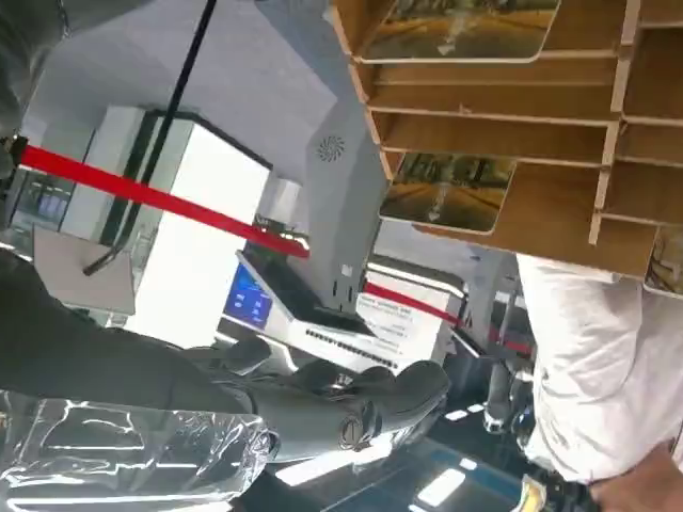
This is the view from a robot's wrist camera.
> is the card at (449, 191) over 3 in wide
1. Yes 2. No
2.
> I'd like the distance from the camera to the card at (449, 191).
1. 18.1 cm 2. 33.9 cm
1.
